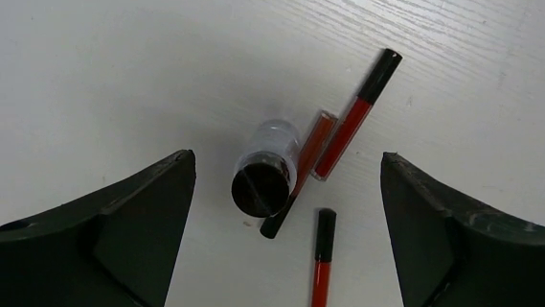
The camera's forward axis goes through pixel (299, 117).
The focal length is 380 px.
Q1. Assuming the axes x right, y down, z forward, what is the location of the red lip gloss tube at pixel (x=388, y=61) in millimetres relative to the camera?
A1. [60, -38, 253]

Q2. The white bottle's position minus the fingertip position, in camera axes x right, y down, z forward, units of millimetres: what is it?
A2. [-11, 8, 38]

